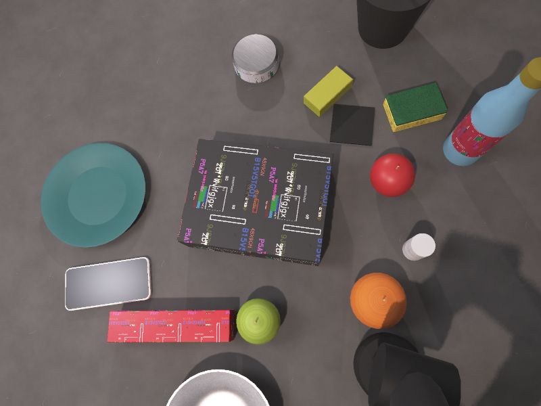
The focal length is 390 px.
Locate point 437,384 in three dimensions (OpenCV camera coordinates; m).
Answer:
(0.175, 0.189, 0.405)

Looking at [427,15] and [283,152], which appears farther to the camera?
[427,15]

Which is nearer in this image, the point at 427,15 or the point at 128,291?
the point at 128,291

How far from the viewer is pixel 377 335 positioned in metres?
0.561

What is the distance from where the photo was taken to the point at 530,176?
63.1 cm

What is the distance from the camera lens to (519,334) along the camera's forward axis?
1.884 feet

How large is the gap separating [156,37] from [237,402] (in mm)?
674

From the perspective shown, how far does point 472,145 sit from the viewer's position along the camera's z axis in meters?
0.574

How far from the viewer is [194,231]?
0.591 metres

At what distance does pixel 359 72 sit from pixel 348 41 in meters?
0.067

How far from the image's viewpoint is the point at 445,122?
66.7 cm

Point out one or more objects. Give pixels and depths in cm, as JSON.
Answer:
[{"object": "cylinder", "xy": [418, 247], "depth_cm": 56.6}, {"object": "plate", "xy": [92, 195], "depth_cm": 68.6}, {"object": "tile", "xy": [352, 124], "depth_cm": 67.8}, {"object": "box", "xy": [257, 201], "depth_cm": 59.4}]

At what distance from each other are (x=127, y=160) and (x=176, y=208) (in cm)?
12.5

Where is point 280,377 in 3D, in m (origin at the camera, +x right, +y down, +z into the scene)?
(0.015, 0.264, 0.588)

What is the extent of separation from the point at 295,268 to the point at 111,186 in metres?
0.355

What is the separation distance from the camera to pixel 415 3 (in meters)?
0.596

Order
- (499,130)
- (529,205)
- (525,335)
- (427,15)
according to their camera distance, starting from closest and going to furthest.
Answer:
(499,130) → (525,335) → (529,205) → (427,15)

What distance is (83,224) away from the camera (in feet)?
2.210
